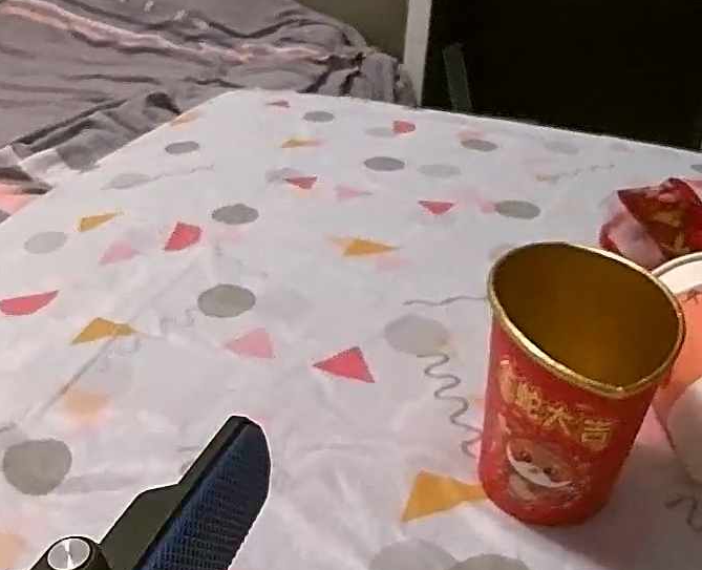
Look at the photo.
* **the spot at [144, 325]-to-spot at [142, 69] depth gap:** 931mm.
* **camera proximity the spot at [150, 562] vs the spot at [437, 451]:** The spot at [150, 562].
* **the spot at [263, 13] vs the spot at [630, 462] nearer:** The spot at [630, 462].
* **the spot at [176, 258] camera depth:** 366mm.
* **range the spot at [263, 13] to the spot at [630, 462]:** 1475mm.
